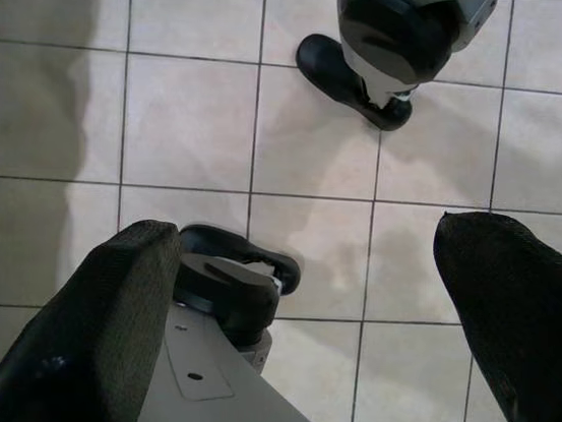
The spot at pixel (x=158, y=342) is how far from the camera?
Estimated at 8.9 cm.
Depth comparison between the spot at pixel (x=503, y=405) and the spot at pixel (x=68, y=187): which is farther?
It's the spot at pixel (x=68, y=187).
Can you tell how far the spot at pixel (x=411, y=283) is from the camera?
Around 65.6 cm.
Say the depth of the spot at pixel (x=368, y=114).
Looks like 58.1 cm.
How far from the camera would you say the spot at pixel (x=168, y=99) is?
58.1 cm or so.
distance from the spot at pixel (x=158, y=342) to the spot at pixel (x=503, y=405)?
Straight line: 7.0 cm.
